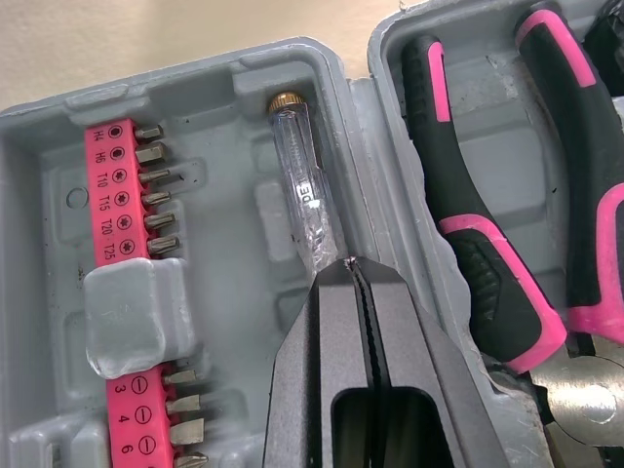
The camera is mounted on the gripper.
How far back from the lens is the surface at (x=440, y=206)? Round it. 11 centimeters.
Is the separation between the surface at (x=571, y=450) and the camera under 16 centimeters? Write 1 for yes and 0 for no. 1
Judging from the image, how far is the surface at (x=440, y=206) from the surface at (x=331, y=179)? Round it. 3 centimeters.
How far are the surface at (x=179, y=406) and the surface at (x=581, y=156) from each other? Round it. 13 centimeters.
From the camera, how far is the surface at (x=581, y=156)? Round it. 11 centimeters.
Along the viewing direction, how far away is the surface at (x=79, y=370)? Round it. 12 centimeters.
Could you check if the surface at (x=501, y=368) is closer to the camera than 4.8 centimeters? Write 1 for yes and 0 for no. 0
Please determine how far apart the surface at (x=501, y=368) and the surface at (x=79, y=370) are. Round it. 12 centimeters.
